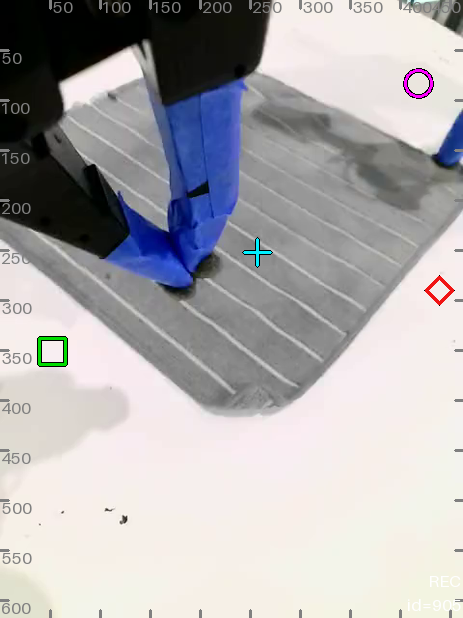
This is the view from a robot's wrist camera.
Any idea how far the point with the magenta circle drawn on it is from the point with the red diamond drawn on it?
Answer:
29.1 centimetres
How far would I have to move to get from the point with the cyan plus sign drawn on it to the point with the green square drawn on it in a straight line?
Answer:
14.5 centimetres
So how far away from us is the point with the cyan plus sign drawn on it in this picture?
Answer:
30.0 centimetres
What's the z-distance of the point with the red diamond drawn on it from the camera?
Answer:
30.2 centimetres
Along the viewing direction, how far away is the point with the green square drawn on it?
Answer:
24.1 centimetres
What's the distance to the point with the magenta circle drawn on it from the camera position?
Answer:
46.9 centimetres
